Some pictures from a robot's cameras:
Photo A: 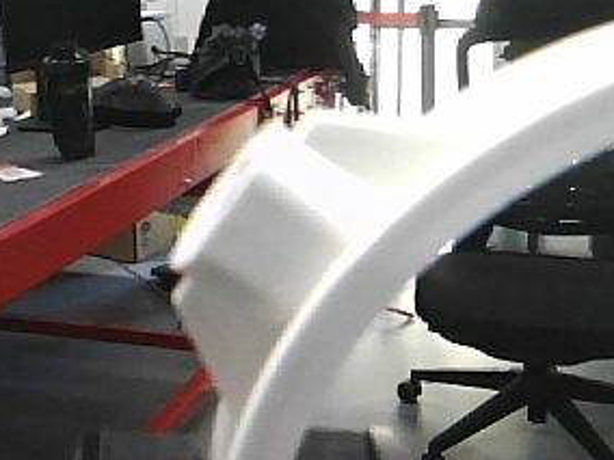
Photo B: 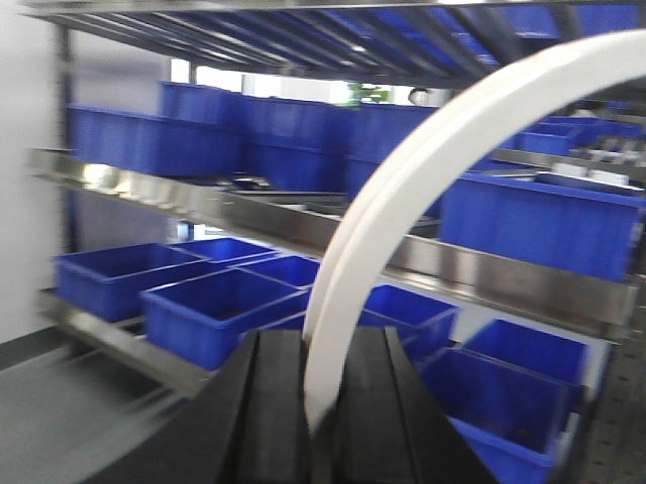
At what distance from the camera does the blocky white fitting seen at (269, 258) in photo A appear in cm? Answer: Roughly 9.3 cm.
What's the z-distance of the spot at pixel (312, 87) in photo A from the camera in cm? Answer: Roughly 282.5 cm.
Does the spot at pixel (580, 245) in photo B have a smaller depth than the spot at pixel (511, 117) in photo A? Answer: No.
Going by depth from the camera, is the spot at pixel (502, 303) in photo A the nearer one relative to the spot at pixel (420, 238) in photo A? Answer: No.
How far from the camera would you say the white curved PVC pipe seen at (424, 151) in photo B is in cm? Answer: Roughly 9.1 cm.
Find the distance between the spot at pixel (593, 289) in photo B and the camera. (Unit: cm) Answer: Roughly 79.7 cm.
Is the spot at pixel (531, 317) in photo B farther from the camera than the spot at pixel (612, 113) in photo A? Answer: Yes.
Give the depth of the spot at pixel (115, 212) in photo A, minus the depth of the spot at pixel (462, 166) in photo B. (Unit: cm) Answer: 171.2 cm.
